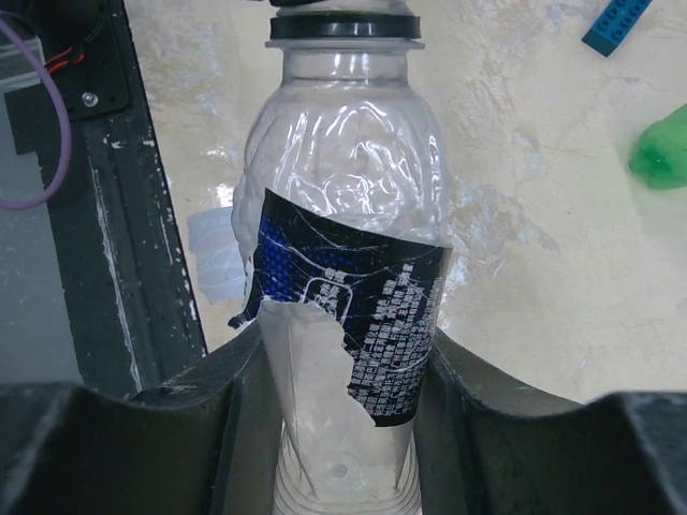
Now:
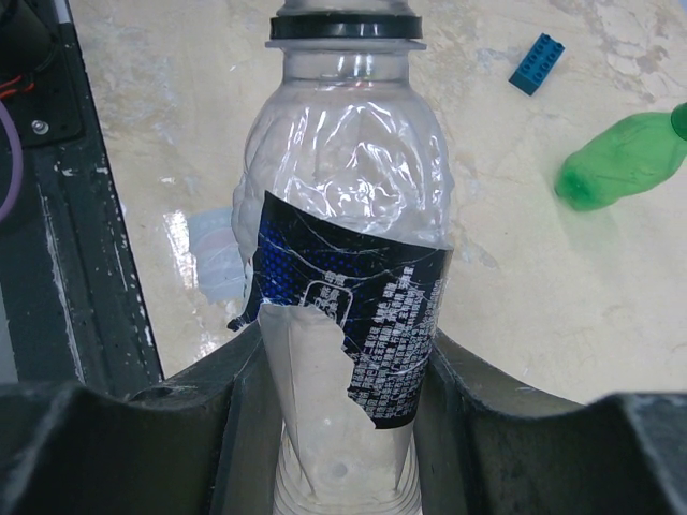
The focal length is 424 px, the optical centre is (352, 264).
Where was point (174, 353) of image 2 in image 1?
[217, 328]
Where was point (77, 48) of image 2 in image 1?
[124, 17]
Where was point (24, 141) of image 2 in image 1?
[73, 114]
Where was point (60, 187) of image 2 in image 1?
[109, 160]
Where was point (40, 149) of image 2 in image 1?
[90, 122]
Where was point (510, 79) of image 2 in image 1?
[583, 39]
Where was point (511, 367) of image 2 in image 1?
[567, 358]
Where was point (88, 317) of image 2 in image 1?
[136, 289]
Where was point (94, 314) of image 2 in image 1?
[142, 287]
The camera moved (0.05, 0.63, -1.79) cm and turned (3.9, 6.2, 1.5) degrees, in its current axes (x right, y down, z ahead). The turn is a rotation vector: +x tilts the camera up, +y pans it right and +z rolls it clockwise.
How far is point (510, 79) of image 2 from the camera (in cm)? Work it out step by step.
In image 1: (583, 39)
Lens distortion: small
Without the rotation = (583, 39) rotated by (-3.9, -6.2, -1.5) degrees = (515, 80)
Shift in x = 515 − 510 = 5 px, too small to triangulate
Depth ≈ 47.4 cm
